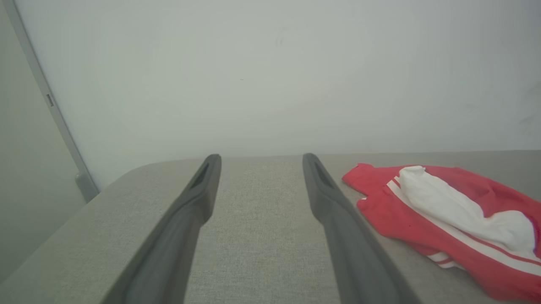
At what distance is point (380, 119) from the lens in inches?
23.58

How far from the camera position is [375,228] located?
0.268 m

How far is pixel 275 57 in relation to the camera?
1.782 ft

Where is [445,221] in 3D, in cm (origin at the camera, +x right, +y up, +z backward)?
(18.7, -7.9, -20.9)

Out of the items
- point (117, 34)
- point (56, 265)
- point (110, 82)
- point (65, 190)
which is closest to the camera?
point (56, 265)

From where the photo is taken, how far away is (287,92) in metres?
0.579

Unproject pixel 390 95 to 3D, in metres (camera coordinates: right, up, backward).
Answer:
(0.340, 0.142, -0.568)

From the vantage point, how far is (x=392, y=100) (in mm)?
574

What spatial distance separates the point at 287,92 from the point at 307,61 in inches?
3.78

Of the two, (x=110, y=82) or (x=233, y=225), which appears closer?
(x=233, y=225)

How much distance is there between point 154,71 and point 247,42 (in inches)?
10.96

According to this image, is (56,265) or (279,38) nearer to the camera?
(56,265)

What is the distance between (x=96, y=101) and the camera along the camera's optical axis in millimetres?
622

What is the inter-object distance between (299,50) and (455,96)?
462 mm

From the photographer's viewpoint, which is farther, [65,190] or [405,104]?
[65,190]

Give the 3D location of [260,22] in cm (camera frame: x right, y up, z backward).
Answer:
(-2.1, 31.1, -51.0)

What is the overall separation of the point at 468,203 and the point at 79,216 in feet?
1.892

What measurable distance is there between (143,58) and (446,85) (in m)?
0.840

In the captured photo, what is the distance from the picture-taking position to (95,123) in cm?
65.5

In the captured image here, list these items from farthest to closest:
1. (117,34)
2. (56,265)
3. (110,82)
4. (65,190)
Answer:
(65,190)
(110,82)
(117,34)
(56,265)

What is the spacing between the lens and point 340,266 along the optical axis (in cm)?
6.1

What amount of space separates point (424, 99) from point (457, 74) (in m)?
0.102

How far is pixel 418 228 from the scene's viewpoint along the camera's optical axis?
22.8 centimetres
